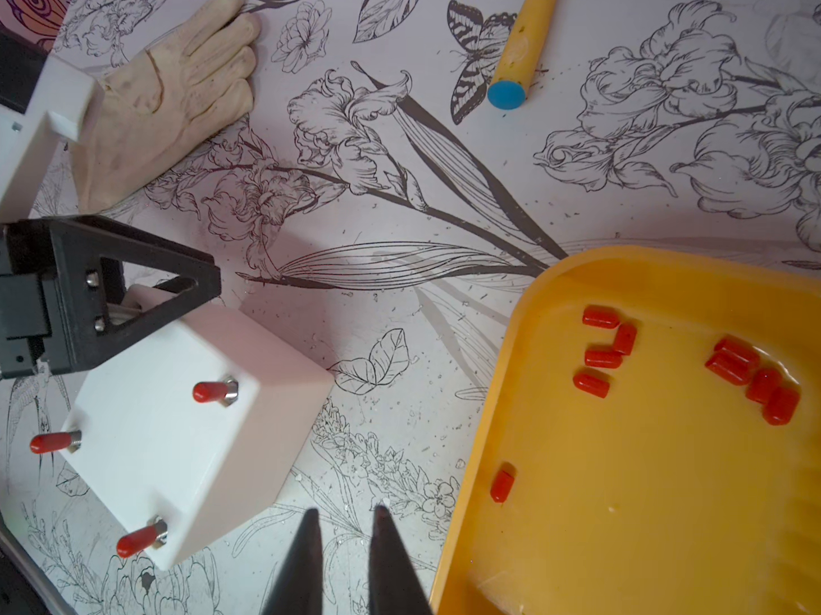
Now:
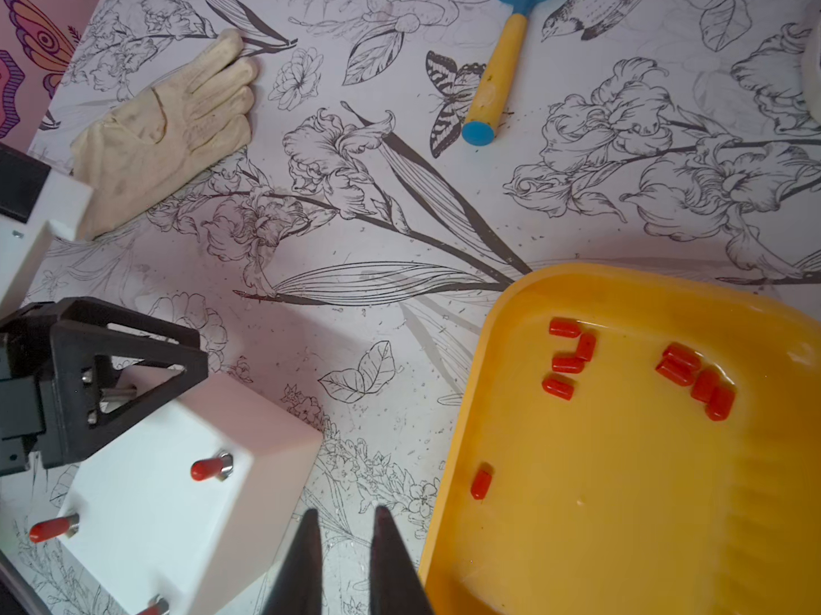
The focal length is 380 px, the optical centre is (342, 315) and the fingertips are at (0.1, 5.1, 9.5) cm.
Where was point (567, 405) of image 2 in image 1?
[601, 403]
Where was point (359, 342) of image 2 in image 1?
[370, 329]
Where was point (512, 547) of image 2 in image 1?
[535, 553]
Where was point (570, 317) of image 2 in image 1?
[607, 306]
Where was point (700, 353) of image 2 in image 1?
[759, 348]
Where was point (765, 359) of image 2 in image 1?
out of view
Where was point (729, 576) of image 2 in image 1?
[781, 596]
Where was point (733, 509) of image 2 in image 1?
[790, 524]
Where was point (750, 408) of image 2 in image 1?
[816, 412]
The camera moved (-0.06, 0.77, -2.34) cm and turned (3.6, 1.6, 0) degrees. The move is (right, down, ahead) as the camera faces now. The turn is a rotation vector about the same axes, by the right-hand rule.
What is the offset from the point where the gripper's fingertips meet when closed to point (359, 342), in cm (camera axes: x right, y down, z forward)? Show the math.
Match in image 1: (370, 329)
Lens distortion: small, but non-square pixels can throw off triangulation
Depth by eye ≈ 31.0 cm
Right of the camera ≈ 1.4 cm
Down from the camera ≈ 2.0 cm
Offset = (right, down, depth) − fingertips = (1.4, 2.0, 31.0) − (0.1, 5.1, 9.5) = (1.3, -3.1, 21.5) cm
Would the fingertips close on that exact spot? no
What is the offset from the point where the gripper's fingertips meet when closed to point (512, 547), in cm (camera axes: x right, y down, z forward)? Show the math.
Match in image 1: (535, 553)
Lens distortion: small
Corrected for the turn = (535, 553) rotated by (-3.6, -1.6, 0) degrees = (530, 584)
Parallax in y = 584 − 547 = 37 px
Pixels from centre = 584 − 315 = 269 px
Depth = (focal length × move down − pixels from centre × move ahead) ÷ parallax = (380 × 0.77 − 269 × (-2.34)) ÷ 37 = (292.6 − (-629.46)) ÷ 37 = 922.06 ÷ 37 = 24.9 cm
Right of the camera ≈ 11.2 cm
Down from the camera ≈ 14.2 cm
Offset = (right, down, depth) − fingertips = (11.2, 14.2, 24.9) − (0.1, 5.1, 9.5) = (11.1, 9.1, 15.4) cm
Would the fingertips close on that exact spot? no
